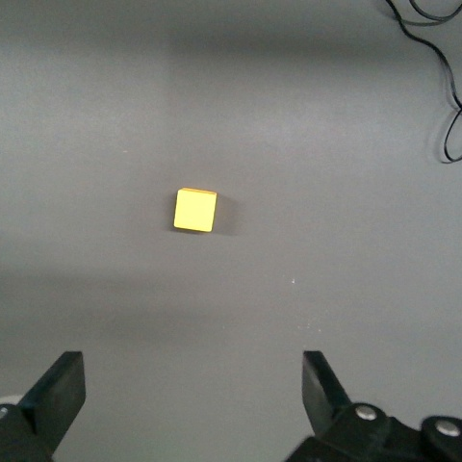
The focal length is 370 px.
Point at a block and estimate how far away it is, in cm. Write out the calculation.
Location: (195, 204)
Edge pixels: (192, 229), (197, 190)
Span in pixels = sqrt((197 - 192)^2 + (229 - 190)^2) = 39 px
Real span ≈ 5.3 cm
Distance = focal length * real span / span in pixels = 370 * 5.3 / 39 = 50.3 cm
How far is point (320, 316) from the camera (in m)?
0.562
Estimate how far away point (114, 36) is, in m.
0.510
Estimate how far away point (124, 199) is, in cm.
54.3
